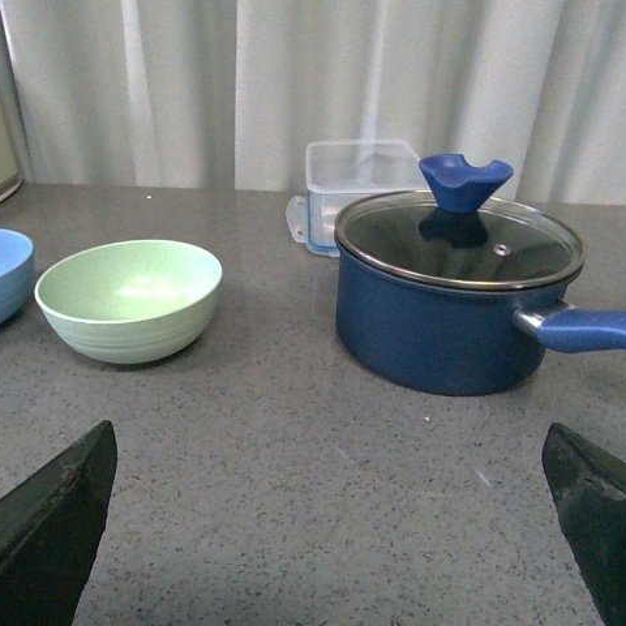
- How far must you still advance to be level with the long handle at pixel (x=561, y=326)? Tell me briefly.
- 167 millimetres.
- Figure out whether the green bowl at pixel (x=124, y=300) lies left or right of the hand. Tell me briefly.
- Left, no doubt.
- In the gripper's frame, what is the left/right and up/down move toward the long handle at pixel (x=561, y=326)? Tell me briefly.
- The gripper should go 146 millimetres right and 75 millimetres down.
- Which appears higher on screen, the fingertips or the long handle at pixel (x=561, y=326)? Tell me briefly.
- The long handle at pixel (x=561, y=326) is higher in the picture.
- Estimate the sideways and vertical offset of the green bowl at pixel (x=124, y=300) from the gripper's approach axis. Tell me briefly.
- Move the gripper 135 millimetres left and 131 millimetres down.
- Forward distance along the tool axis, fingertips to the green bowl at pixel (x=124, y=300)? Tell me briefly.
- Roughly 302 millimetres ahead of the tips.
